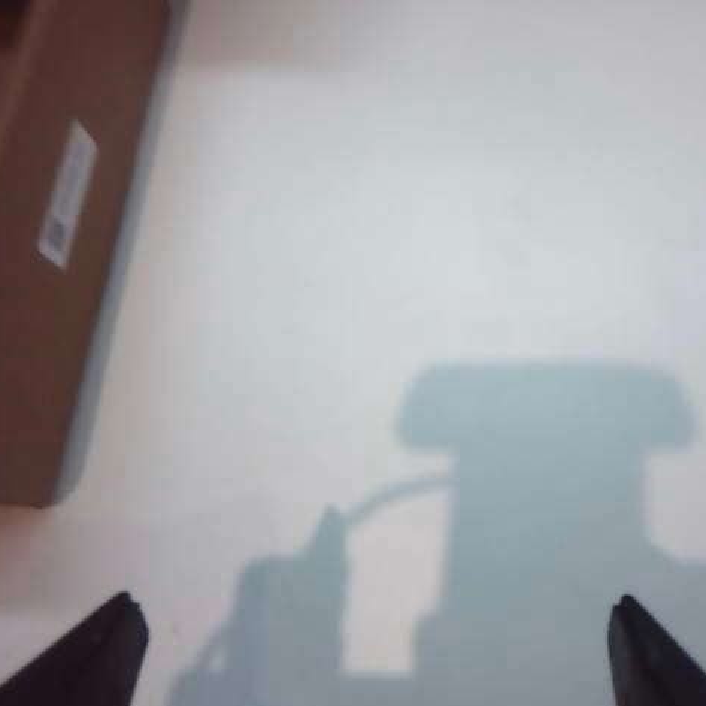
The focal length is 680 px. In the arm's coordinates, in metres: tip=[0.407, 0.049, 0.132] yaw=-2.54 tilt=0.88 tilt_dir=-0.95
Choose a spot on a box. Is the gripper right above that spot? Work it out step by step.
Box: pixel (55, 73)
Spot straight below the gripper: (421, 604)
Gap right in the picture ≈ -0.102 m
Gap up in the picture ≈ 0.137 m
Picture right, in the arm's axes = (cos(yaw), sin(yaw)) = (cos(-2.54), sin(-2.54)) = (-0.824, -0.566)
Picture up, in the arm's axes = (-sin(yaw), cos(yaw)) = (0.566, -0.824)
Move = gap right × picture right + gap up × picture up = -0.102 × (-0.824, -0.566) + 0.137 × (0.566, -0.824) = (0.162, -0.055) m
Goal = tip + move = (0.407, 0.049) + (0.162, -0.055) = (0.569, -0.006) m
Length of the move = √(0.162² + (-0.055)²) = 0.171 m
Lined up (within 0.02 m)? 0.171 ≥ 0.02, so no
